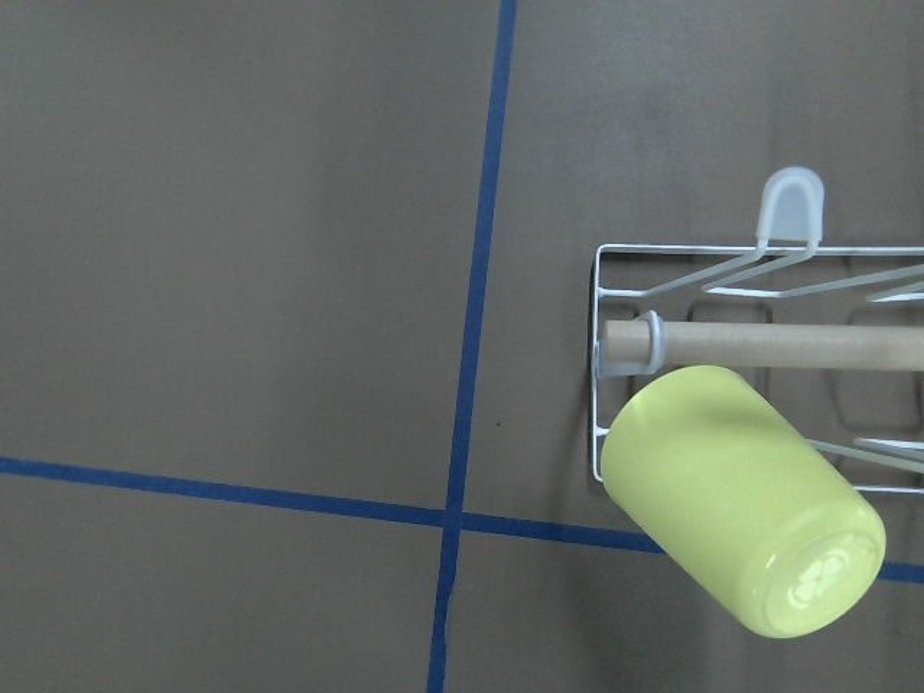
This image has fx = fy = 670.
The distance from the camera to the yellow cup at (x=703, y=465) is 9.2 in.
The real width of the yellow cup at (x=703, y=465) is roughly 2.5 in.
